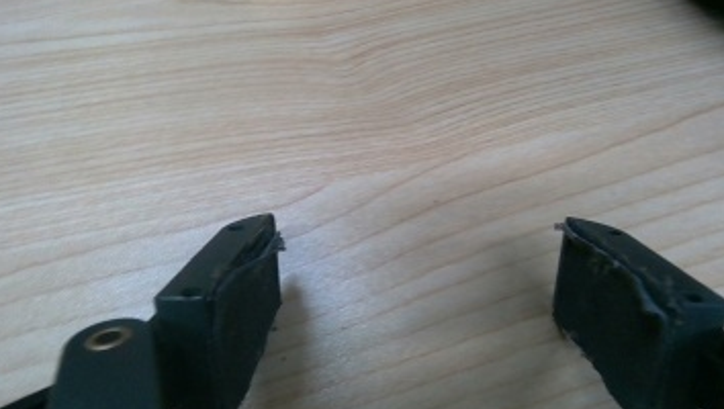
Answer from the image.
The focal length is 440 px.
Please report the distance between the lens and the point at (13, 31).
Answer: About 15.8 centimetres from the camera.
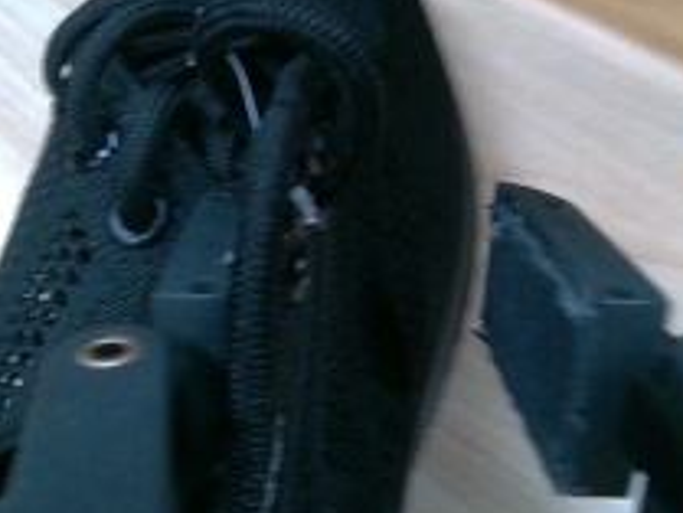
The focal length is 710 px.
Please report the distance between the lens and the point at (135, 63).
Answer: About 12.3 centimetres from the camera.
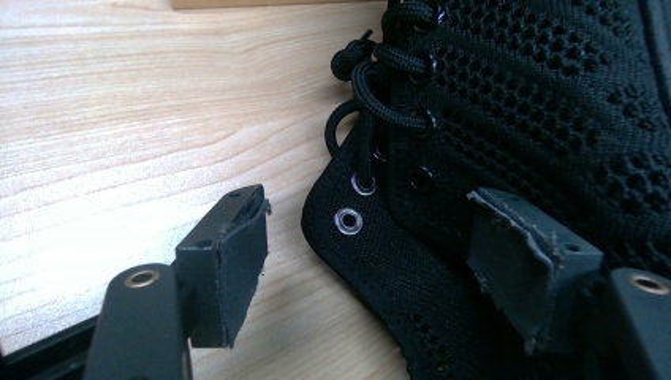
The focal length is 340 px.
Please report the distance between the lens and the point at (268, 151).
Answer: About 14.8 centimetres from the camera.
